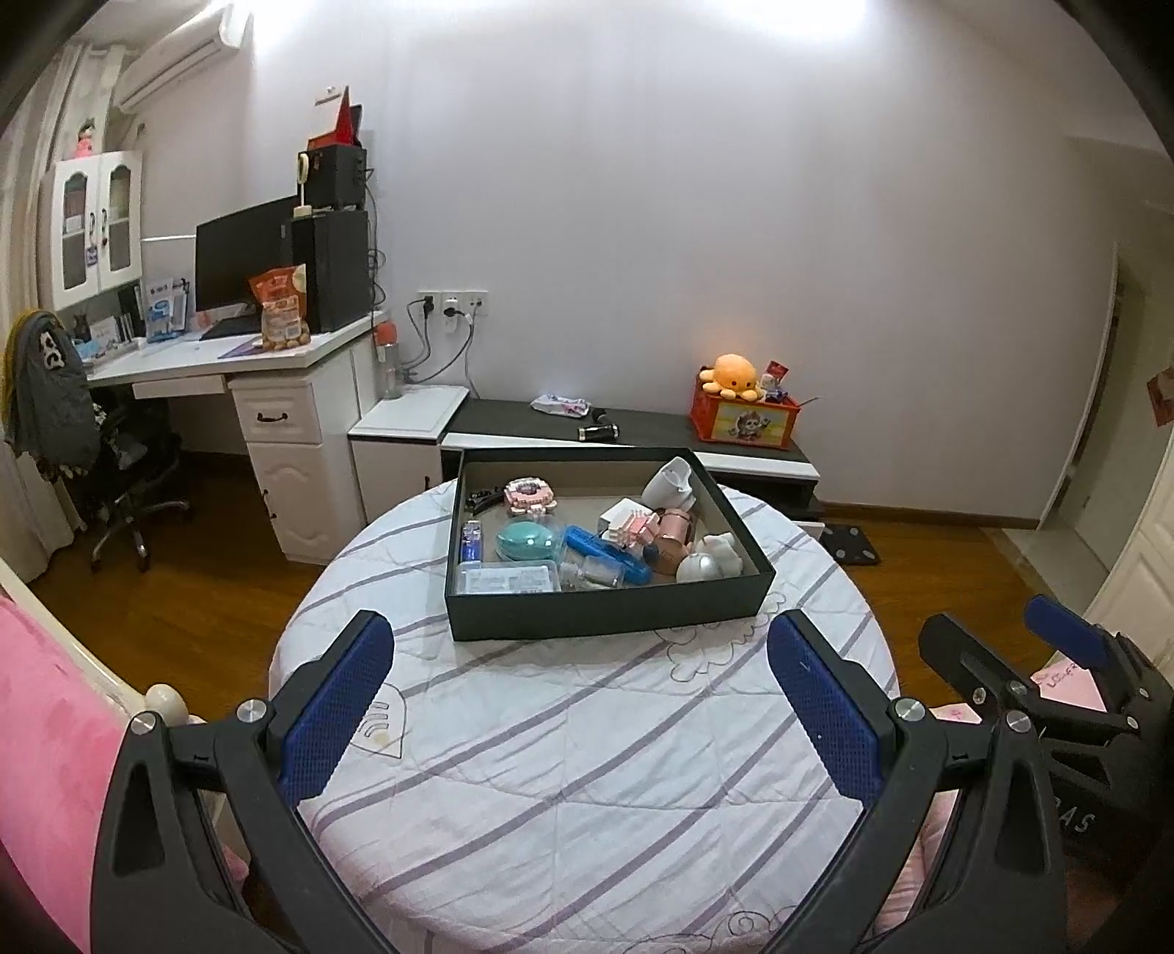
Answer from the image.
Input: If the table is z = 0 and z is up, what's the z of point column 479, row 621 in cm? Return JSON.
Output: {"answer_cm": 2.4}
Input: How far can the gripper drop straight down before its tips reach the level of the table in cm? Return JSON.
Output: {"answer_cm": 20.1}
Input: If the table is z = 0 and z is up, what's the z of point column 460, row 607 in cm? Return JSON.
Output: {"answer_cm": 4.0}
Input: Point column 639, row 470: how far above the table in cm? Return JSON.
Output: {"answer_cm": 2.5}
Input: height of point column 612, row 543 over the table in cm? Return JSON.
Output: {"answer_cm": 2.4}
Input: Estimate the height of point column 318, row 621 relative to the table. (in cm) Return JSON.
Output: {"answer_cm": 0.0}
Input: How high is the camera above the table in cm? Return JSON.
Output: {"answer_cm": 30.0}
